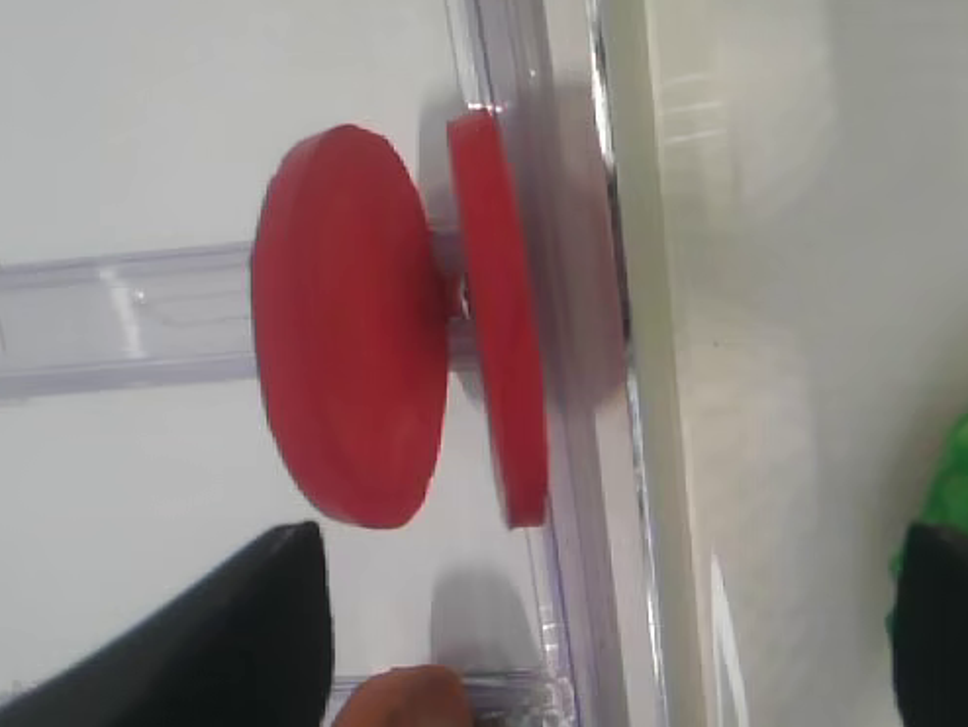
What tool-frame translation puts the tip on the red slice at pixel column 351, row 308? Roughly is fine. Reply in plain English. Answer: 47 millimeters to the left, 10 millimeters up and 66 millimeters forward to reach the red slice at pixel column 351, row 308.
